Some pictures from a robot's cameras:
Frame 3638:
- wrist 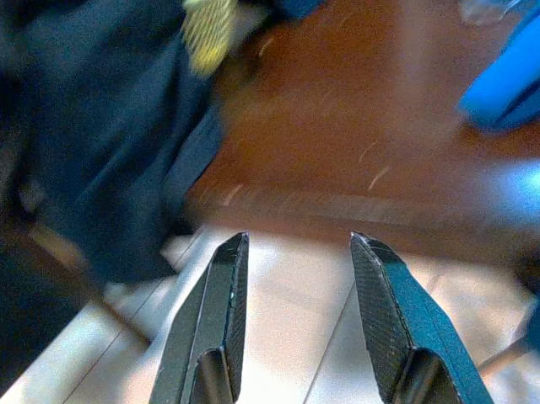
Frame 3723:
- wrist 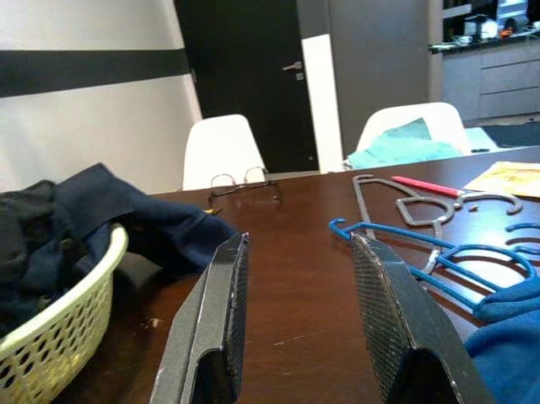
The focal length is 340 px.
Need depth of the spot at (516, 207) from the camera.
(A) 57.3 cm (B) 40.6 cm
(B) 40.6 cm

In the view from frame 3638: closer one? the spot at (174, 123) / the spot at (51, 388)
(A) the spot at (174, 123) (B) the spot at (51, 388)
(A) the spot at (174, 123)

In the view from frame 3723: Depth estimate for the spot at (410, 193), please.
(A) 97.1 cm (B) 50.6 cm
(B) 50.6 cm

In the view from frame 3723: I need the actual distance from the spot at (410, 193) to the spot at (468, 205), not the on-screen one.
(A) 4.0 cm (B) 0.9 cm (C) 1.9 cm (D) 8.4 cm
(D) 8.4 cm

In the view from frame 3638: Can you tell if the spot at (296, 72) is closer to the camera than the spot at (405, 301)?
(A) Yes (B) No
(B) No

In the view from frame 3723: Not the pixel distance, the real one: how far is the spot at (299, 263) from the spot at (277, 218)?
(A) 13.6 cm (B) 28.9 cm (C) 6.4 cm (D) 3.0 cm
(A) 13.6 cm

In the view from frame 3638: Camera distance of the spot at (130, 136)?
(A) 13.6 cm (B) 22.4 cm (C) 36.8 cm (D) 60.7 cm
(B) 22.4 cm

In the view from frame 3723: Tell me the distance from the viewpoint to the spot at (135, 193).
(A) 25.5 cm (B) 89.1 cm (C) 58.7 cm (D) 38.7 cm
(D) 38.7 cm

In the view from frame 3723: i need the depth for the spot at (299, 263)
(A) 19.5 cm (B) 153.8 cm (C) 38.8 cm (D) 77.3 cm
(C) 38.8 cm

